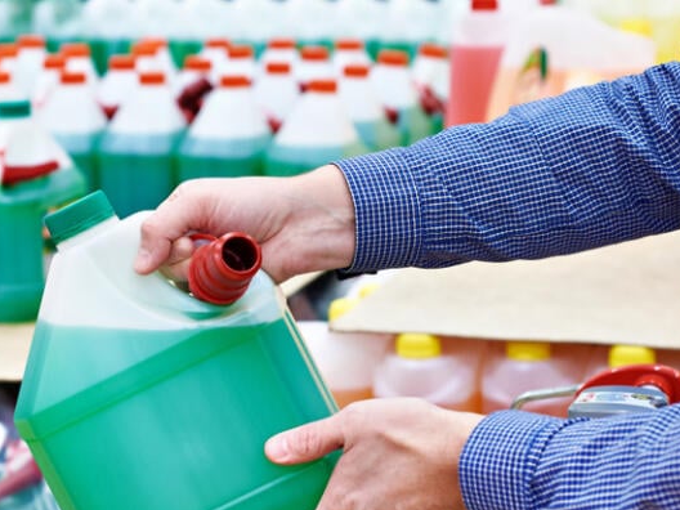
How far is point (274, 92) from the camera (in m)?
3.182
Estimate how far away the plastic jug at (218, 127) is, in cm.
282.6
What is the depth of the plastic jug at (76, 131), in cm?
296.7
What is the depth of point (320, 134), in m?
2.773
